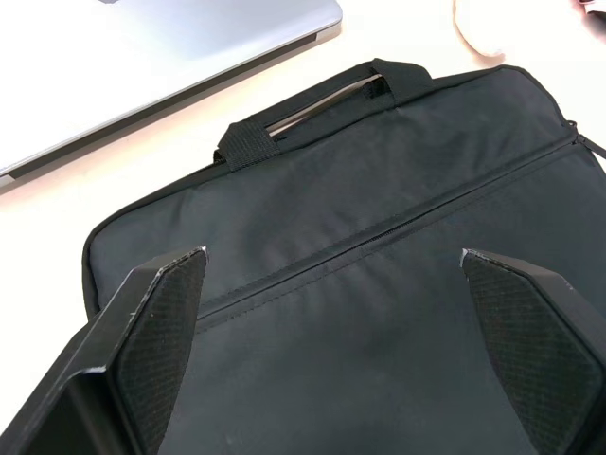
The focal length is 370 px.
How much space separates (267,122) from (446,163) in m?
0.130

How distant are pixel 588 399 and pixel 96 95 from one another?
0.952 feet

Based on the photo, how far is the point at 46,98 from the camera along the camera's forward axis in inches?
9.64

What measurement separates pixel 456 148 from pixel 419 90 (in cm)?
5.6

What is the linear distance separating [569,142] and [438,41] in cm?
14.2

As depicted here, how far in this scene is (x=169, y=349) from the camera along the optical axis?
0.075 m

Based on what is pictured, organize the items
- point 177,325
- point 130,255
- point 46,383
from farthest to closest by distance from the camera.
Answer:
point 130,255 → point 177,325 → point 46,383

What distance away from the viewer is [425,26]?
1.100ft

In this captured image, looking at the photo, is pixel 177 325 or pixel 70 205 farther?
pixel 70 205

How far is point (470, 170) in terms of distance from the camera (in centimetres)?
25.8

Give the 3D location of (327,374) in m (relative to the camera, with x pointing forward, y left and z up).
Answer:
(0.207, -0.014, -0.082)

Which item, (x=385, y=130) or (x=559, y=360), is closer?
(x=559, y=360)

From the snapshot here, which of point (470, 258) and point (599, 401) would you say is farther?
point (470, 258)

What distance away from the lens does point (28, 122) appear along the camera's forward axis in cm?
23.8

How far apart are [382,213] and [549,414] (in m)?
0.180

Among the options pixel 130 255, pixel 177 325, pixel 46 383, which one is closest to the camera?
pixel 46 383

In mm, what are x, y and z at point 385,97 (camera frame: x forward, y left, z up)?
(280, -63, 99)

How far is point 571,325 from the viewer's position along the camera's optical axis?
2.51 inches

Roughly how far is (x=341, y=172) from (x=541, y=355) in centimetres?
19.1

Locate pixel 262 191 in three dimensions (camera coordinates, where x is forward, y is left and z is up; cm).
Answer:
(24.1, 2.6, 2.4)

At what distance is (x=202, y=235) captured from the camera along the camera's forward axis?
0.752 feet

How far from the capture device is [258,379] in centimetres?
20.2

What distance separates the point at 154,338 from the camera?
0.069 meters
